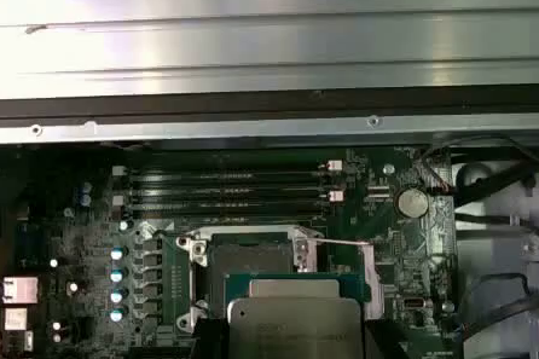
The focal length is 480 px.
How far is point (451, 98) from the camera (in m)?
0.191
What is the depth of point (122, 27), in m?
0.382
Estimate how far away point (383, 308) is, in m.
0.323
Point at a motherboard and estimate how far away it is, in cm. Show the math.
Location: (135, 238)
Edge pixels: (15, 271), (454, 245)
Size in pixels = sqrt((454 - 15)**2 + (271 - 245)**2) = 440 px
Real size ~ 30.1 cm
Depth = focal length * real size / size in pixels = 480 * 30.1 / 440 = 32.8 cm
